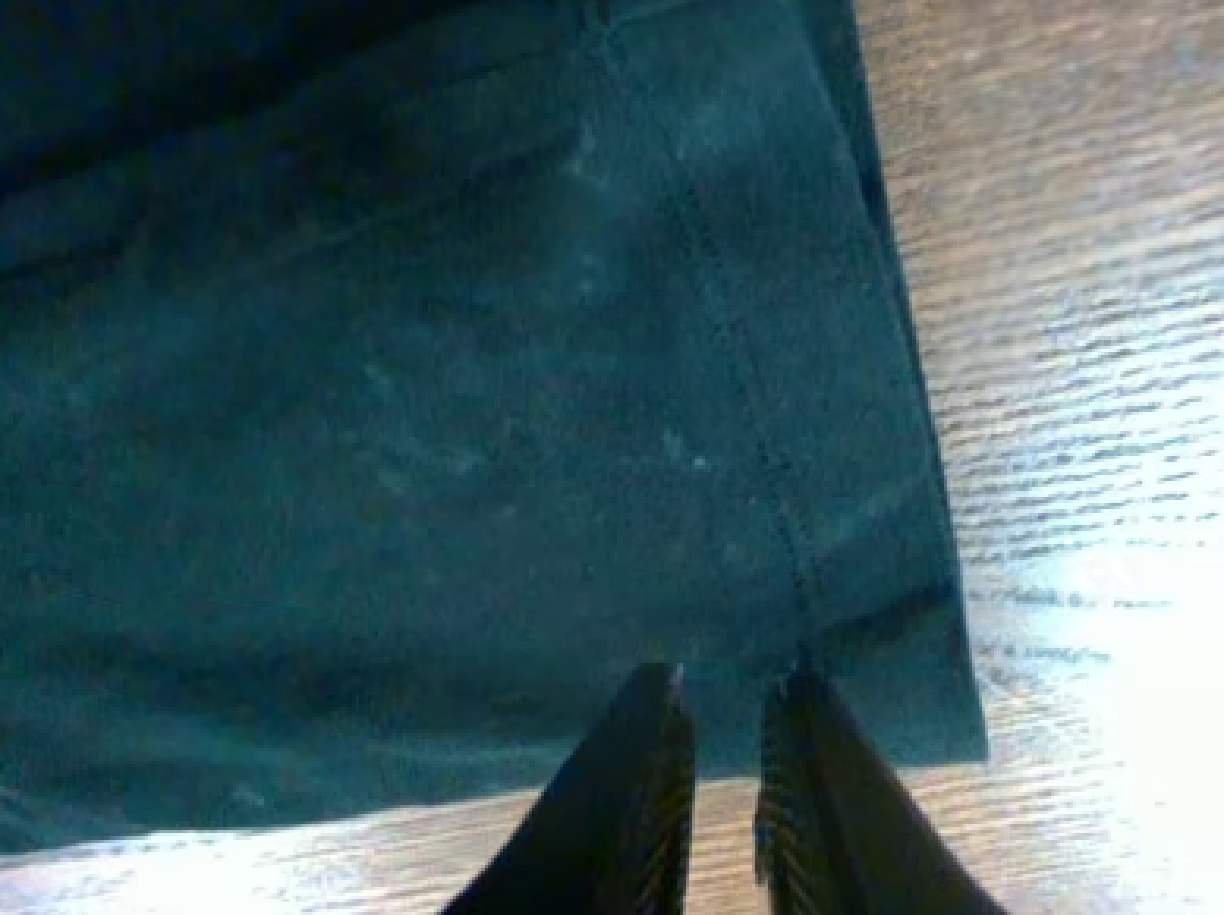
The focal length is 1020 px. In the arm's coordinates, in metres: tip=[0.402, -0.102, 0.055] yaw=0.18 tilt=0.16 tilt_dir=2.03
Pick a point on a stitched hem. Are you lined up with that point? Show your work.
Stitched hem: at (781, 350)
Spot straight below the gripper: (744, 451)
Error right in the image ≈ 0.005 m
Error up in the image ≈ 0.016 m
Image right, in the arm's axes = (cos(yaw), sin(yaw)) = (cos(0.18), sin(0.18)) = (0.984, 0.179)
Image up, in the arm's axes = (-sin(yaw), cos(yaw)) = (-0.179, 0.984)
Move = error right × image right + error up × image up = 0.005 × (0.984, 0.179) + 0.016 × (-0.179, 0.984) = (0.002, 0.017) m
New position = tip + move = (0.402, -0.102) + (0.002, 0.017) = (0.404, -0.085) m
Length of the move = √(0.002² + 0.017²) = 0.017 m
Lined up (within 0.02 m)? 0.017 < 0.02, so yes
